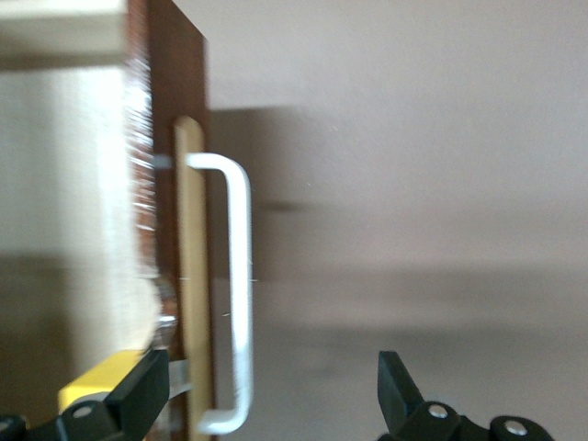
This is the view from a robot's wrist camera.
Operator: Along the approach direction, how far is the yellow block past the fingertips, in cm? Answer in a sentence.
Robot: The yellow block is 0.7 cm ahead.
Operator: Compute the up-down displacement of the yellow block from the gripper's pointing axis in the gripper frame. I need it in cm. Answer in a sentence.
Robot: Jog 1.3 cm down.
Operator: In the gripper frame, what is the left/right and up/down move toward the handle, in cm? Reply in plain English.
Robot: Needs 3.6 cm left and 5.5 cm down to point at the handle.
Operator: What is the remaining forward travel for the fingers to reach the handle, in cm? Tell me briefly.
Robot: Roughly 3.5 cm ahead of the tips.
